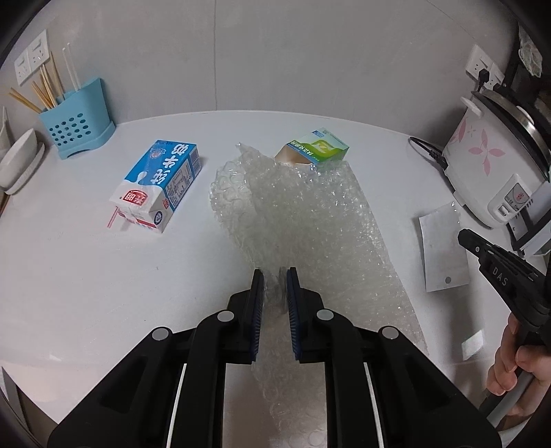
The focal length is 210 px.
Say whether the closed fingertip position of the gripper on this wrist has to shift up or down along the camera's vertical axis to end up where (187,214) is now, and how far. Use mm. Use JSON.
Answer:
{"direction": "up", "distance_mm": 49}

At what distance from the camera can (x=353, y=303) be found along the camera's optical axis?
159 mm

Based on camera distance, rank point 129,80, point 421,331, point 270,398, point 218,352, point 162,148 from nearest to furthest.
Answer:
point 218,352 → point 270,398 → point 421,331 → point 162,148 → point 129,80

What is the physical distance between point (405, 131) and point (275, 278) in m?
0.47

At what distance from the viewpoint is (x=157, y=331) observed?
0.06 metres

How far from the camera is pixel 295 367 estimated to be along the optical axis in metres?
0.13

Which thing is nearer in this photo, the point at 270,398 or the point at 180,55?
the point at 270,398

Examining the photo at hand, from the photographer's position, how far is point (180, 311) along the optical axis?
17.0 centimetres

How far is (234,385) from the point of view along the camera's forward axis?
0.457 ft

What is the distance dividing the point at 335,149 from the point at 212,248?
18.0cm

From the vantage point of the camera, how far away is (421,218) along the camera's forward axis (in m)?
0.24

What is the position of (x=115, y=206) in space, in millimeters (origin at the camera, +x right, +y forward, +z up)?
(-174, 186, 22)

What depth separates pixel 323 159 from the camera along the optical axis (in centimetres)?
22.0

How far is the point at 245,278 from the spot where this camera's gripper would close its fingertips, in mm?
69

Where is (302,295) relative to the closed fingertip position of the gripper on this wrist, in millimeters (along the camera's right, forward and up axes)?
(13, -37, 3)

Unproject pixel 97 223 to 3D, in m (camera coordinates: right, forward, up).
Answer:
(-0.228, 0.206, 0.004)

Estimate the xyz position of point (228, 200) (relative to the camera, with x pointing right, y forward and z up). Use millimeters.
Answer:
(-36, 164, 21)

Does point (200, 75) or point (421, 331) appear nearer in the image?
point (421, 331)

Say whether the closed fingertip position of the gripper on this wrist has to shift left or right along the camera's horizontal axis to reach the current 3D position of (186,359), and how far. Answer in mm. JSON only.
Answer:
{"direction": "left", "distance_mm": 33}

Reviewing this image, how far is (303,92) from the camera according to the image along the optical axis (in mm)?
333

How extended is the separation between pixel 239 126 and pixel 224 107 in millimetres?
70

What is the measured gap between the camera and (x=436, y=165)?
0.36 meters

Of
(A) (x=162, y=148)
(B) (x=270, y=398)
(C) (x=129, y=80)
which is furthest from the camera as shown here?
(C) (x=129, y=80)

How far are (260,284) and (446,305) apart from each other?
25.2 cm

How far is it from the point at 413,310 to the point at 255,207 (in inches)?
7.84

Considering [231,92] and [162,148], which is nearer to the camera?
[162,148]

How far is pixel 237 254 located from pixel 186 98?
12.52 inches
